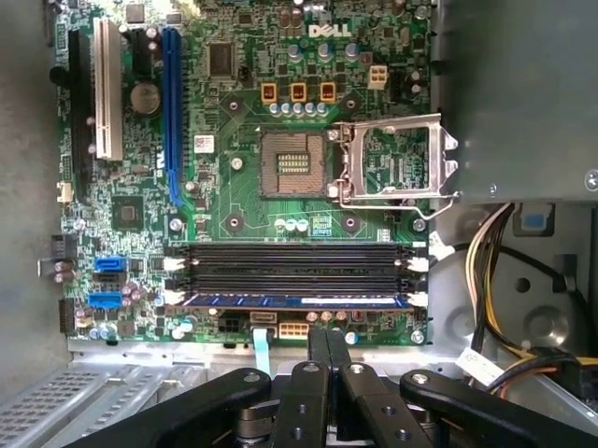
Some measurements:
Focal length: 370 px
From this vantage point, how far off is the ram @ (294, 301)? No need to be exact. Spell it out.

two hundred nineteen millimetres

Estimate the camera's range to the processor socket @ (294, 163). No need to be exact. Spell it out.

two hundred thirty-six millimetres

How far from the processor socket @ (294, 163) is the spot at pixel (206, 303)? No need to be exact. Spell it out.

one hundred one millimetres

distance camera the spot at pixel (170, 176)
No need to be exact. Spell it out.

two hundred twenty-seven millimetres

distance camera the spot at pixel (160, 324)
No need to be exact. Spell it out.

two hundred forty-eight millimetres

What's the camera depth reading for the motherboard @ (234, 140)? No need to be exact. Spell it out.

two hundred thirty-nine millimetres

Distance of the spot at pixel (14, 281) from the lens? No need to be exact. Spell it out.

two hundred fifteen millimetres

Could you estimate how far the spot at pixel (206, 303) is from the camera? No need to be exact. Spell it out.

two hundred twelve millimetres

